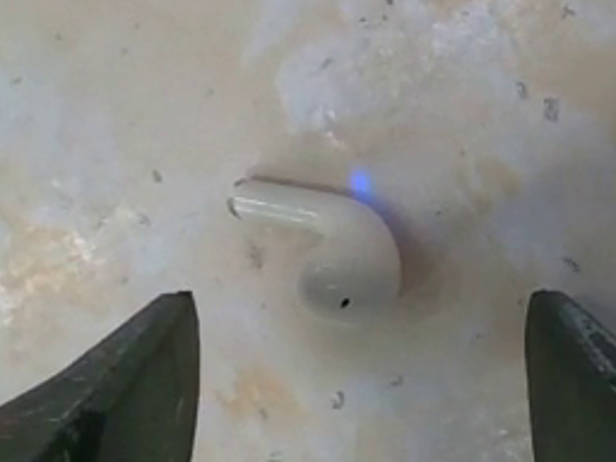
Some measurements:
Question: I'd like the distance from the camera to pixel 203,54.
(A) 17 cm
(B) 70 cm
(C) 34 cm
Answer: A

Question: I'd like the distance from the camera to pixel 123,191.
(A) 86 cm
(B) 31 cm
(C) 18 cm
(D) 51 cm
Answer: C

Question: I'd like the distance from the camera to pixel 83,150.
(A) 8 cm
(B) 18 cm
(C) 27 cm
(D) 12 cm
Answer: B

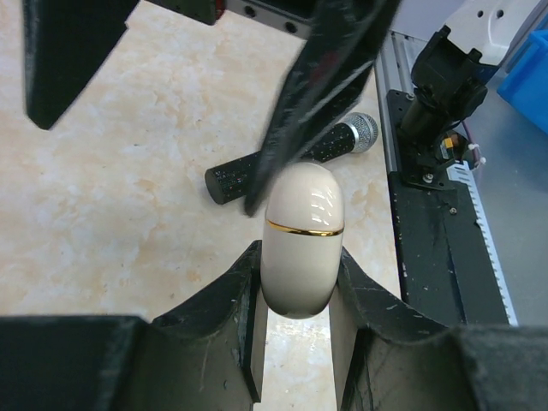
Question: I'd like the distance from the camera to pixel 251,97.
(A) 76 cm
(B) 23 cm
(C) 34 cm
(D) 51 cm
Answer: D

Question: I'd like the distance from the camera to pixel 228,245.
(A) 18 cm
(B) 26 cm
(C) 37 cm
Answer: C

Question: I'd like the distance from the camera to pixel 293,389.
(A) 17 cm
(B) 30 cm
Answer: B

